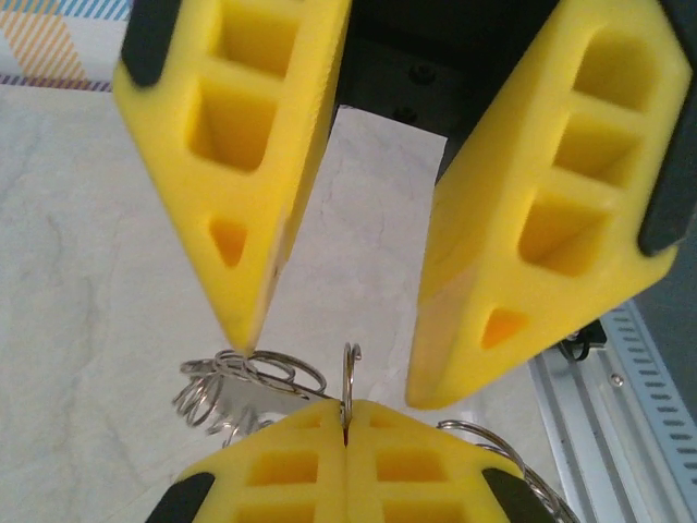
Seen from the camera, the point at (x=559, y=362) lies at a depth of thirty-seven centimetres.
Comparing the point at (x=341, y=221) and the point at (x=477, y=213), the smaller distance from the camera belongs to the point at (x=477, y=213).
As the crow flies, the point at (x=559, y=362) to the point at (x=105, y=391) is thirty-eight centimetres.
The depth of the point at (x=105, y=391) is thirty-three centimetres.
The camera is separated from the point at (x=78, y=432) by thirty-one centimetres.
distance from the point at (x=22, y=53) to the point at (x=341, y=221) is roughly fifty-three centimetres
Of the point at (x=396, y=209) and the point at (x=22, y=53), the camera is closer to the point at (x=396, y=209).
